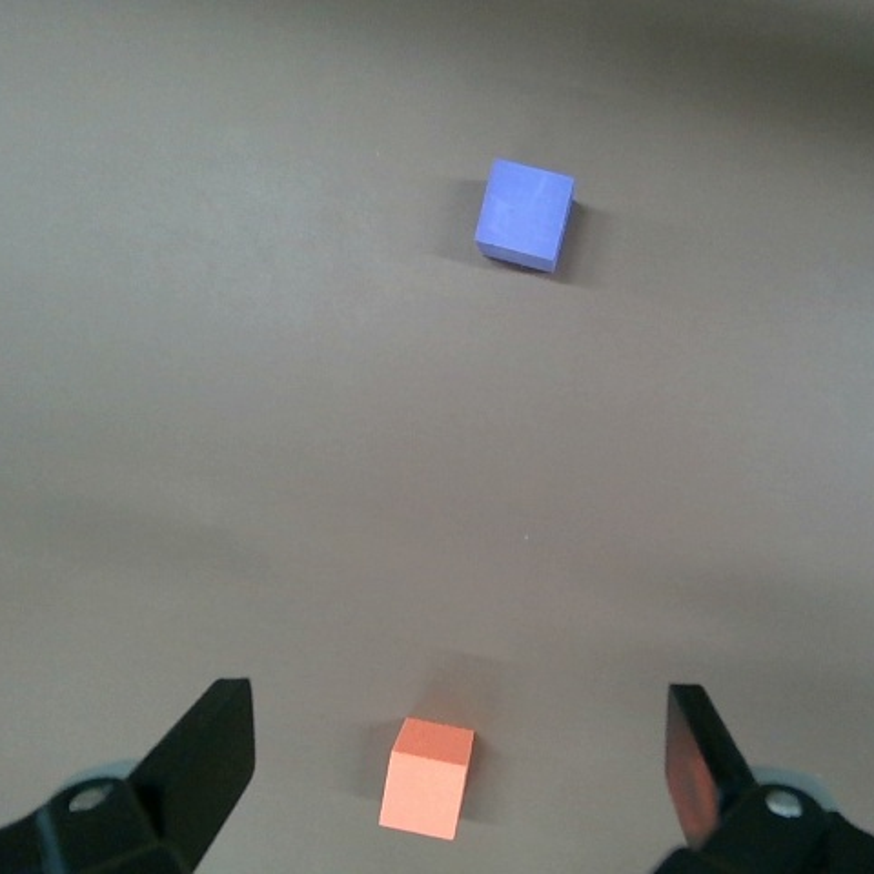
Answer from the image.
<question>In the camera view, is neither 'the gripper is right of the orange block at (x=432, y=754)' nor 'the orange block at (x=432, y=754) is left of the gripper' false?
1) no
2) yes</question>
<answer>2)</answer>
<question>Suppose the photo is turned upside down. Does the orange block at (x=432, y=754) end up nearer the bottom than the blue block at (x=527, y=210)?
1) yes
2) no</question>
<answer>2)</answer>
